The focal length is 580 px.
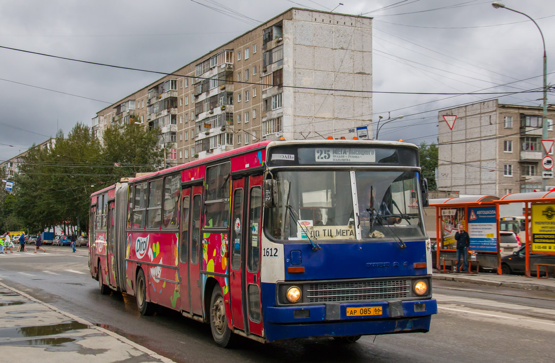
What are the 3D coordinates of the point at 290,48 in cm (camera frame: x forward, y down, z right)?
(5294, -1212, 116)

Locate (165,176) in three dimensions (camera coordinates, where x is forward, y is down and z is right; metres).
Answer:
(10.95, -0.09, -2.12)

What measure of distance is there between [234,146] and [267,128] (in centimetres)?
707

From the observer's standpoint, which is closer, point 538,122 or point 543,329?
point 543,329

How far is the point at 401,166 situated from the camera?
7.24 m

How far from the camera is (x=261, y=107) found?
190ft

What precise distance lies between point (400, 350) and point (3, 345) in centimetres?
543

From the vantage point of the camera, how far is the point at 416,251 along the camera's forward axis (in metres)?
6.93

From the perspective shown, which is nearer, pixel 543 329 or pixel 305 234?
pixel 305 234

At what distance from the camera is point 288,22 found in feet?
175

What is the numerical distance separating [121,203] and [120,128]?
55.5 m

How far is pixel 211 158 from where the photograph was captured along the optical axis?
347 inches

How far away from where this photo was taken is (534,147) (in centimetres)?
6297

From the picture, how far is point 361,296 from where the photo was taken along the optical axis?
665cm

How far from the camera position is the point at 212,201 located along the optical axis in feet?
28.3

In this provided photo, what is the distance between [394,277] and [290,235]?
4.39 feet

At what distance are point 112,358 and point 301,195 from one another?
3.02 metres

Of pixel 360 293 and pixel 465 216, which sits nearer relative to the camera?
pixel 360 293

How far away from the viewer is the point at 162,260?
1071cm

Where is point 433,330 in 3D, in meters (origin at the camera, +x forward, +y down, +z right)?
(9.08, 2.34, 2.45)

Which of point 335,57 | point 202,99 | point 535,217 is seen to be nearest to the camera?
point 535,217

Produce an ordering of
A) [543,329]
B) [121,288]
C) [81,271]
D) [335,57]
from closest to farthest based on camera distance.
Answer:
1. [543,329]
2. [121,288]
3. [81,271]
4. [335,57]

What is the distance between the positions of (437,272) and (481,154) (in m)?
44.9
